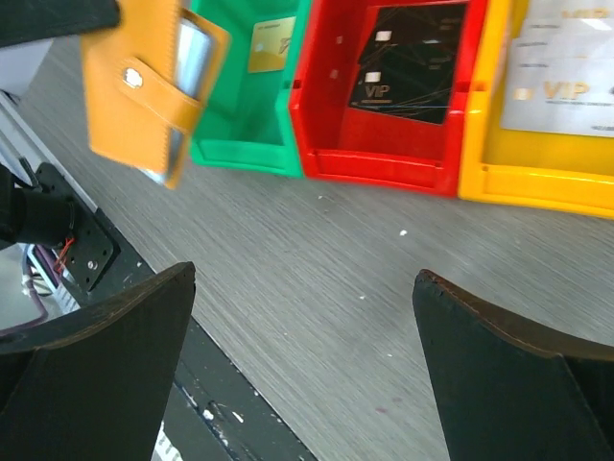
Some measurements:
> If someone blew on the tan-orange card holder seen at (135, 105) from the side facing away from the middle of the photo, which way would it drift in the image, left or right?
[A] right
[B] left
[A] right
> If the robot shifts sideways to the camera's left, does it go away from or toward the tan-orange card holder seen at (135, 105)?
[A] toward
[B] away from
[A] toward
